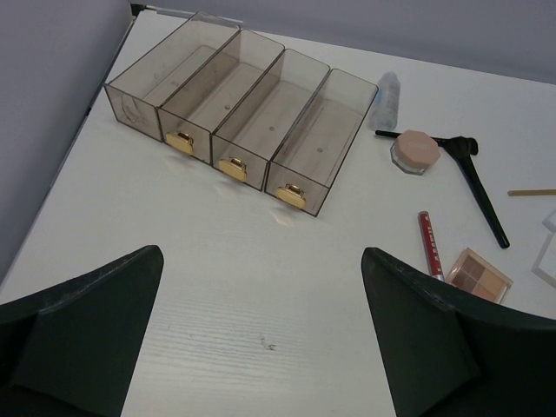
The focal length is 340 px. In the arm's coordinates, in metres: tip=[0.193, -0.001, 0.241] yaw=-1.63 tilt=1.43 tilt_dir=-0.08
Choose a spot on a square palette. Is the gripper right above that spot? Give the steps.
Square palette: pixel (473, 275)
Going straight down, the gripper lands at: (239, 348)
Offset right in the picture ≈ 0.289 m
Offset up in the picture ≈ 0.092 m
Picture right, in the arm's axes = (cos(yaw), sin(yaw)) = (cos(-1.63), sin(-1.63)) = (-0.059, -0.998)
Picture up, in the arm's axes = (-sin(yaw), cos(yaw)) = (0.998, -0.059)
Move = offset right × picture right + offset up × picture up = 0.289 × (-0.059, -0.998) + 0.092 × (0.998, -0.059) = (0.075, -0.294) m
Target = tip + move = (0.193, -0.001) + (0.075, -0.294) = (0.268, -0.295) m
Distance to move = √(0.075² + (-0.294)²) = 0.303 m
Lined up (within 0.02 m)? 0.303 ≥ 0.02, so no
